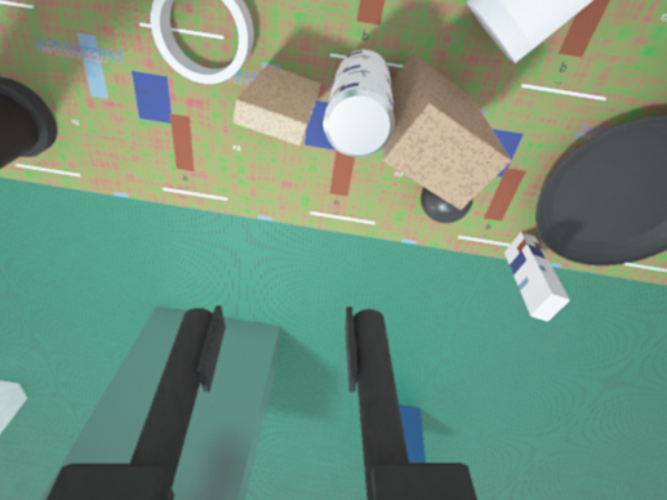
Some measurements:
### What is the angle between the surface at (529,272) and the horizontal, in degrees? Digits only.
90

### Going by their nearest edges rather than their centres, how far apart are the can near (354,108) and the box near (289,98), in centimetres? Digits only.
1.7

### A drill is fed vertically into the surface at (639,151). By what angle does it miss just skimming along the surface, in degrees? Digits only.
90

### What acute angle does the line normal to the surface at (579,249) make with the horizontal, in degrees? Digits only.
59

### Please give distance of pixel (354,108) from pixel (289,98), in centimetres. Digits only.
8.7

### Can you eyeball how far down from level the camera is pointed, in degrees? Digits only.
51

